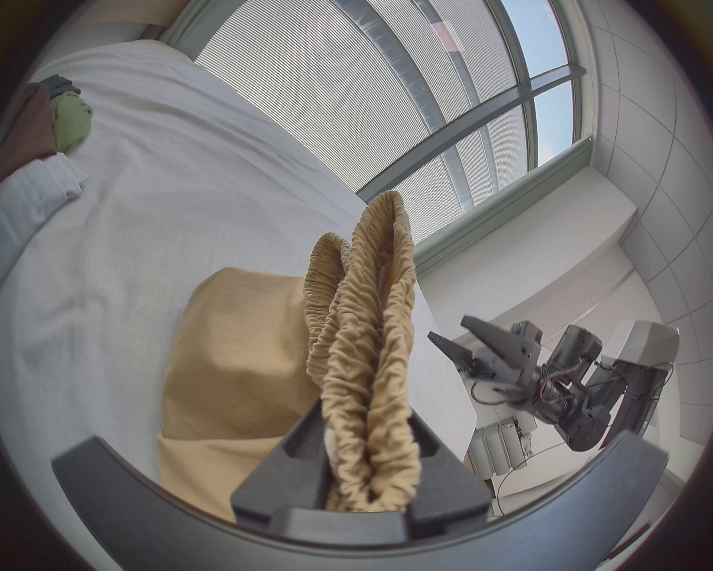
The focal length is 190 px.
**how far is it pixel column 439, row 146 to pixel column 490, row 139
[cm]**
Roughly 48.6 cm.

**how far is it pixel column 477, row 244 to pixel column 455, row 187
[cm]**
Roughly 70.6 cm.

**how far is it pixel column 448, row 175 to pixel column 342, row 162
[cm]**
Roughly 79.7 cm.

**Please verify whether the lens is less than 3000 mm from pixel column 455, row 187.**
Yes.

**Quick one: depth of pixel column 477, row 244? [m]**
Roughly 1.745 m.

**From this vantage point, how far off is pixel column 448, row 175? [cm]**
Roughly 125.2 cm.

